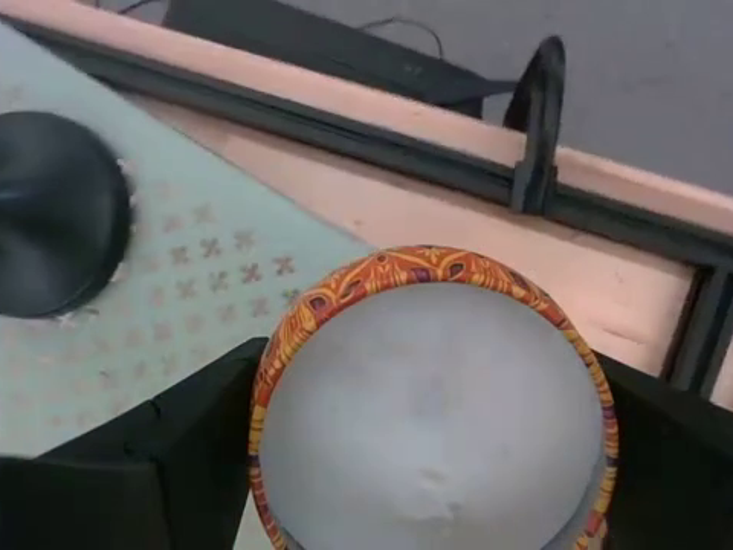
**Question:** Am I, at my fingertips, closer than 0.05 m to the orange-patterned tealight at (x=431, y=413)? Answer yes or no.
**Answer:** Yes.

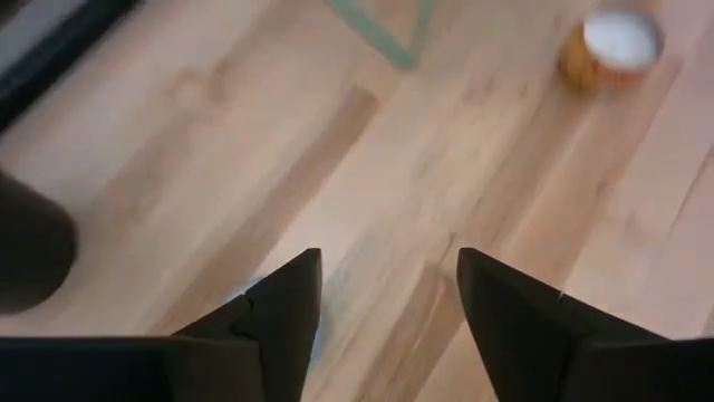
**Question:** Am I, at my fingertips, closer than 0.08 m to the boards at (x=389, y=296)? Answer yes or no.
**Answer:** No.

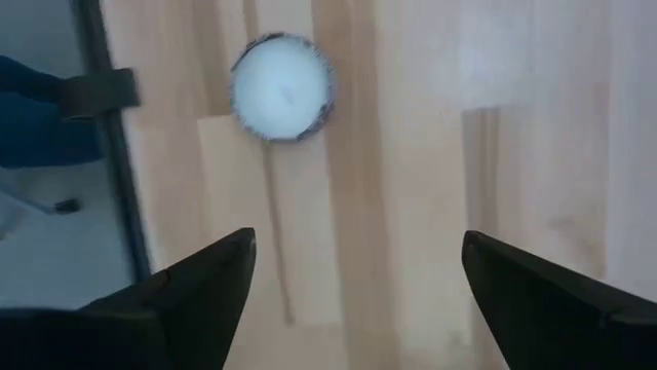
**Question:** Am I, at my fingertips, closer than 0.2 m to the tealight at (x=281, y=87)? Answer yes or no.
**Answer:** Yes.

